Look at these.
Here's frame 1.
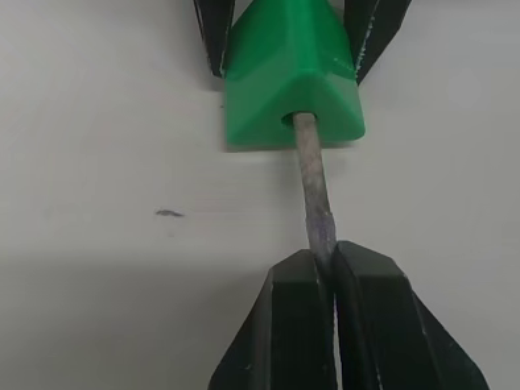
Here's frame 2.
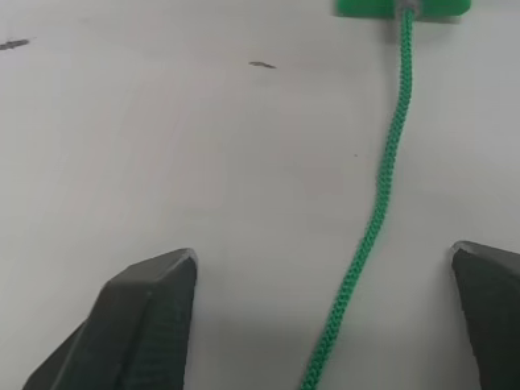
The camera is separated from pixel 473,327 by 83 mm.
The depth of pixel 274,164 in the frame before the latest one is 127 mm.
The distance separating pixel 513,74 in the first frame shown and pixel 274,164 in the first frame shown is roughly 74 mm.
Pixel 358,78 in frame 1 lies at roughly 126 mm from the camera.
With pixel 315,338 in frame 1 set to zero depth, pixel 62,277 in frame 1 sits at 50 mm.
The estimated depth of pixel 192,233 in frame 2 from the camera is 109 mm.
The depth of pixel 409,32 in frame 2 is 120 mm.
